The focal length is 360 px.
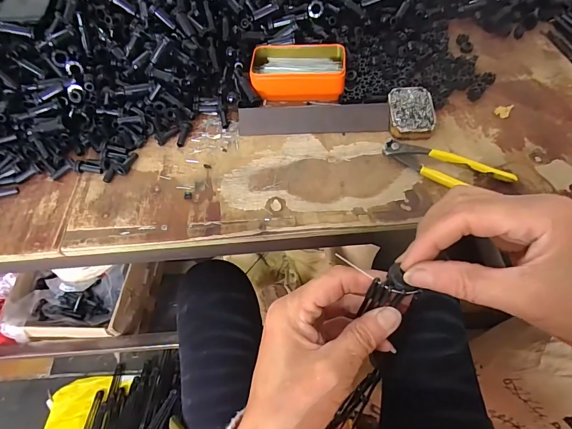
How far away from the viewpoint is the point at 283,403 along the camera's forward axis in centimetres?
20.5

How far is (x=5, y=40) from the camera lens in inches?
21.16

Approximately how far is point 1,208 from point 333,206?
44.9 centimetres

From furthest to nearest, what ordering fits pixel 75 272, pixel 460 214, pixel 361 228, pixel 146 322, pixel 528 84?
pixel 146 322 > pixel 75 272 > pixel 528 84 > pixel 361 228 > pixel 460 214

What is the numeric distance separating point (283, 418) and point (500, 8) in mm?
700

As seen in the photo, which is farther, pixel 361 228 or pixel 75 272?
pixel 75 272

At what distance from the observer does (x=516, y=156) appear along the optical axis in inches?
18.92

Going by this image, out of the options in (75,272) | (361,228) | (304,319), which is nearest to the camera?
(304,319)

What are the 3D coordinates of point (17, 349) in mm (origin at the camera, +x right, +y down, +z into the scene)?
(-712, 357, 960)

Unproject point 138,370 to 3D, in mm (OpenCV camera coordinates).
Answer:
(-434, 461, 1066)

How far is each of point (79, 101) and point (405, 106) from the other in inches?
18.83

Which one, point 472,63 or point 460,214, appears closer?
point 460,214

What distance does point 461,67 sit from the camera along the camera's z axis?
558 mm

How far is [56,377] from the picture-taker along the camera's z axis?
41.89 inches

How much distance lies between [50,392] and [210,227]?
0.95 m

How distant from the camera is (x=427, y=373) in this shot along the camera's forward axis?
0.44 meters

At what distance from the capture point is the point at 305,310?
227 mm

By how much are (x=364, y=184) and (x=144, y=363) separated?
900 mm

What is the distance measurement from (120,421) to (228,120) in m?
0.89

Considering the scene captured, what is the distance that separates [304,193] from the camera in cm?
48.1

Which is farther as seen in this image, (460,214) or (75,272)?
(75,272)

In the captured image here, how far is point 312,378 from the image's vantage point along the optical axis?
207mm

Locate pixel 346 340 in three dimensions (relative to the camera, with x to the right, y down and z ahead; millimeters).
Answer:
(38, 79, 226)
